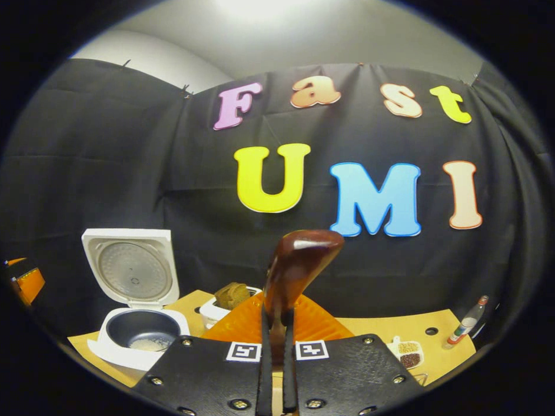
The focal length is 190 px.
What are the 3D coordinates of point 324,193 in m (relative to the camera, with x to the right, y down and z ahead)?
(0.174, -0.062, 0.682)

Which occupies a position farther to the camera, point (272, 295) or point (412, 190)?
point (412, 190)

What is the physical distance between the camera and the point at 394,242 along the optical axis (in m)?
0.57

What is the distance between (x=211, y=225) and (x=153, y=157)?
643 mm

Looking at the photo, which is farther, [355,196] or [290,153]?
[290,153]

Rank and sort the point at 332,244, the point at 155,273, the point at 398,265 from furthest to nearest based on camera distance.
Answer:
the point at 398,265 > the point at 155,273 > the point at 332,244

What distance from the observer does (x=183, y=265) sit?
847mm

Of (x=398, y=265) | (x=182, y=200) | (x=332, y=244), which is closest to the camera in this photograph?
(x=332, y=244)

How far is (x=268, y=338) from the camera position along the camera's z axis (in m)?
0.07

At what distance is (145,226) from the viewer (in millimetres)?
873

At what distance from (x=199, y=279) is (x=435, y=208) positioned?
109.9 centimetres

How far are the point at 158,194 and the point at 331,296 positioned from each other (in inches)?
40.03

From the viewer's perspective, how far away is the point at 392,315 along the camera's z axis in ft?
1.72

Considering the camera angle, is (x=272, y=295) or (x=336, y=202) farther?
(x=336, y=202)

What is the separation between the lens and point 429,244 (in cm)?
51.8

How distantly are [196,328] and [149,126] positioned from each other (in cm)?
140.2

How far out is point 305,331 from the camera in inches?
3.21

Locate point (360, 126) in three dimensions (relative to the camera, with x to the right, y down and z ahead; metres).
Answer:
(0.345, -0.386, 0.661)

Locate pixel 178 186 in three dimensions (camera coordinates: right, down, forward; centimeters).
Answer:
(-52.4, -13.3, 90.1)

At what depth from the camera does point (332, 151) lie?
690 millimetres

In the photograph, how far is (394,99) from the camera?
615mm

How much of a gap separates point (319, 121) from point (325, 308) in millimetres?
869

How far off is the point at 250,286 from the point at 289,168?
57.5 cm
